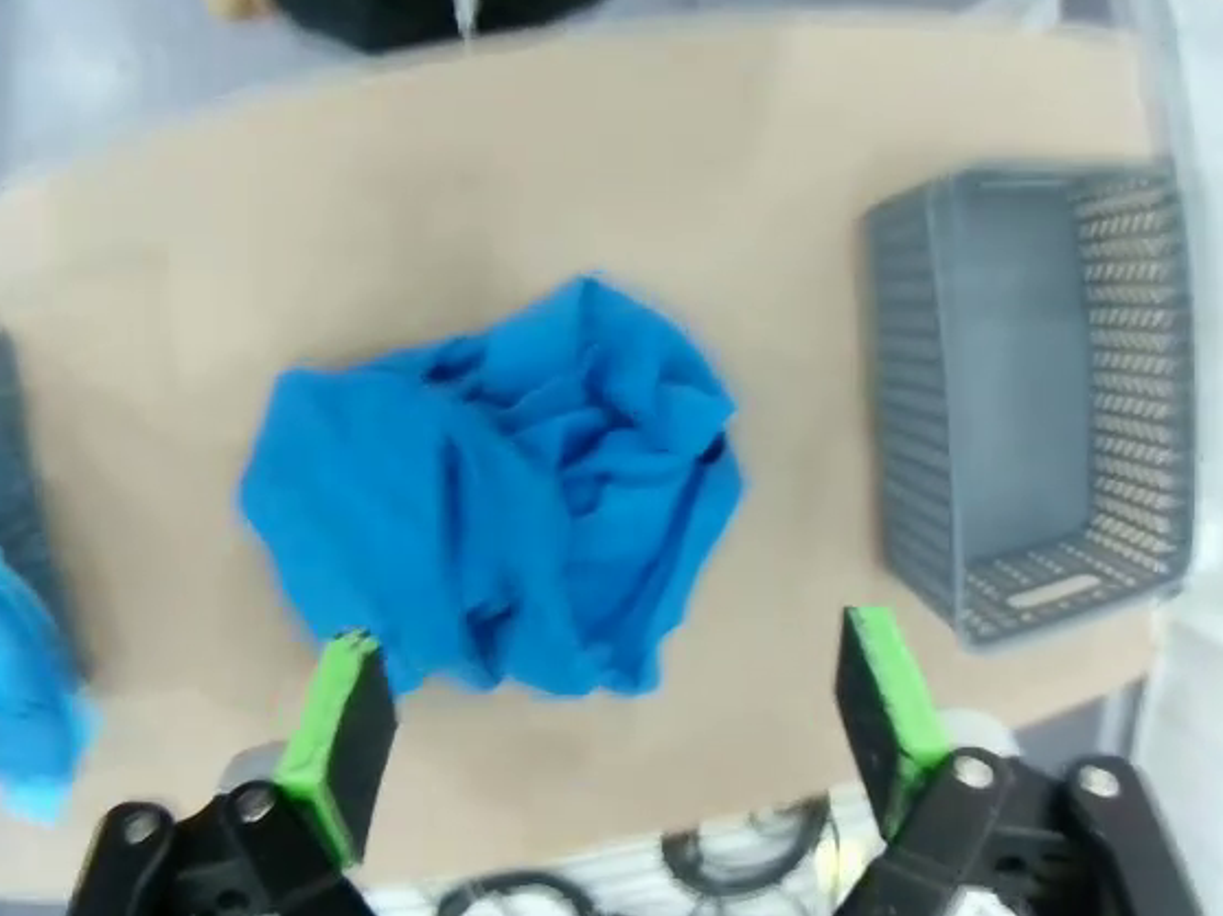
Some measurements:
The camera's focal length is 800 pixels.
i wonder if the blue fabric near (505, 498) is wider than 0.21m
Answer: Yes
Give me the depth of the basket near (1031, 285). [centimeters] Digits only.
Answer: 55.1
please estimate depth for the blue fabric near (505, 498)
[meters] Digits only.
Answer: 0.389
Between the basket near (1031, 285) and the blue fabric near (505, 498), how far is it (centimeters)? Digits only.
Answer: 43.4
